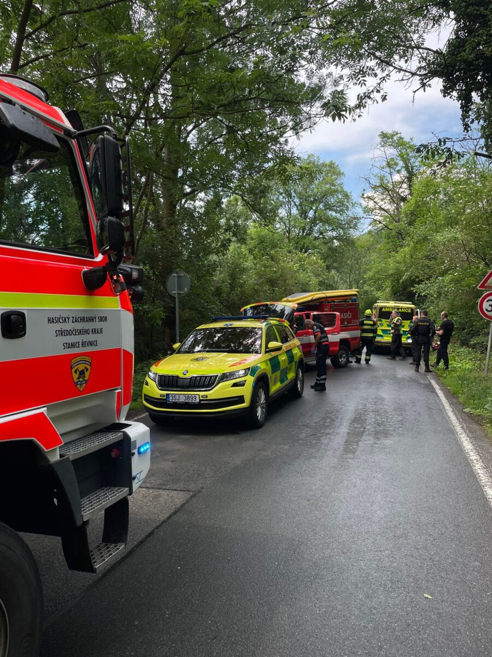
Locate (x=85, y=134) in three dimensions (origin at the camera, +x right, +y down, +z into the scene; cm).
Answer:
(-94, -113, 287)

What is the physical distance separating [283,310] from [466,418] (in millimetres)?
7087

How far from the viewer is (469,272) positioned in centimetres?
1850

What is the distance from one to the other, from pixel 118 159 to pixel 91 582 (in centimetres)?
274

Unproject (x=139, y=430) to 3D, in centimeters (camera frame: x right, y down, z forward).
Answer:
(-69, 66, 319)

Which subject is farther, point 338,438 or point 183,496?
point 338,438

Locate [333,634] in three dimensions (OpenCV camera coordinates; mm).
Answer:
(488, 1700, 2734)

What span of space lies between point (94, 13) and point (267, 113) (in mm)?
3594

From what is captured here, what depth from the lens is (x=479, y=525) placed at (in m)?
4.21

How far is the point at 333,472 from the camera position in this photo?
557 cm

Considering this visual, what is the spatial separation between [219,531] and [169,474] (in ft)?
5.29

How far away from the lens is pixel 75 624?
285 cm

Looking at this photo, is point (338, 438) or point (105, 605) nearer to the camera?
point (105, 605)

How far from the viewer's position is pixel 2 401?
208 centimetres

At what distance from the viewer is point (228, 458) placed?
615 cm

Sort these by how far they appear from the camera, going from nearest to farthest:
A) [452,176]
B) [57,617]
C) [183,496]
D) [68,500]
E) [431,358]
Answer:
[68,500]
[57,617]
[183,496]
[431,358]
[452,176]

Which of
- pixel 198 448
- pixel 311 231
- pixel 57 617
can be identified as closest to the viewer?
pixel 57 617

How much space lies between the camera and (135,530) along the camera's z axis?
410 centimetres

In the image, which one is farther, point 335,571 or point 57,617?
point 335,571

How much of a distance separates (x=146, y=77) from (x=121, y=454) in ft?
22.9

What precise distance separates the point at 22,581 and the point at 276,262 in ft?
87.2

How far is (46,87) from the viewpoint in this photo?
26.2 ft

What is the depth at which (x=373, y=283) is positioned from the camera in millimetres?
42062
